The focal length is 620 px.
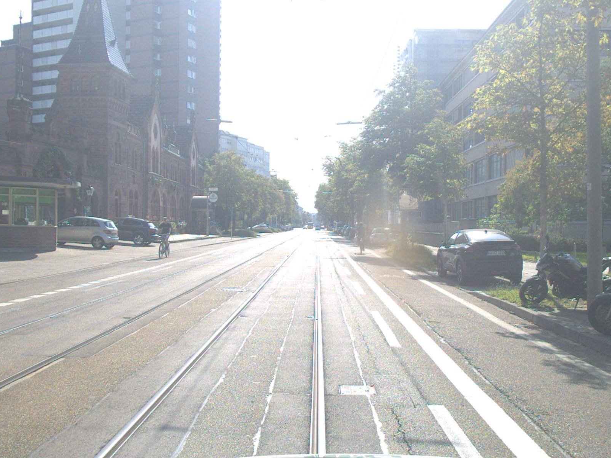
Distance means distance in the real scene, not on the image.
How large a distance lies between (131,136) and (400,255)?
27.4 meters

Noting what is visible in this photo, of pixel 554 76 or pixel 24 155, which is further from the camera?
pixel 24 155

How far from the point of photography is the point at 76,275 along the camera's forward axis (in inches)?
753

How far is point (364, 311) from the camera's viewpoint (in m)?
11.2

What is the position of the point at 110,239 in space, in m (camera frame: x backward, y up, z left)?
(-34.11, -0.56, 10.71)

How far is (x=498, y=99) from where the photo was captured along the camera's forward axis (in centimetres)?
1387

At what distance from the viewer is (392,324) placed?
9.64 meters

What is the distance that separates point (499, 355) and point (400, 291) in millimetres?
7350

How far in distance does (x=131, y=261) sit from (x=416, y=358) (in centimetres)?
2126

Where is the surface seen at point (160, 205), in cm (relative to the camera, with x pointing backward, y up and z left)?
(-5749, 209, 1344)

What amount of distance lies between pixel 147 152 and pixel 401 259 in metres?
31.1

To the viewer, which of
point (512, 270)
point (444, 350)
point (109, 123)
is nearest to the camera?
point (444, 350)

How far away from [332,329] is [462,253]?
937 cm

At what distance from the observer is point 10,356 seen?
711 cm

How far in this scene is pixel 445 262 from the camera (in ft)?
65.2

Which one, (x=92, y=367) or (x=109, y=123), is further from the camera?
(x=109, y=123)

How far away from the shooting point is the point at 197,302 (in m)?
12.2

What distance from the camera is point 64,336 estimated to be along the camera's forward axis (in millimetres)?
8217

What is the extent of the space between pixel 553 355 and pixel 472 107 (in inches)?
333

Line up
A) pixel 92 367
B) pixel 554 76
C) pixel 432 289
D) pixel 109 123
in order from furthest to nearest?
1. pixel 109 123
2. pixel 432 289
3. pixel 554 76
4. pixel 92 367

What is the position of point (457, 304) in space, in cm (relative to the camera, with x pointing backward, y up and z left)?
(-1268, -149, -313)

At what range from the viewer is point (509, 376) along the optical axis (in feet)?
21.2

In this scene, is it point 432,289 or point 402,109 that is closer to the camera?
point 432,289
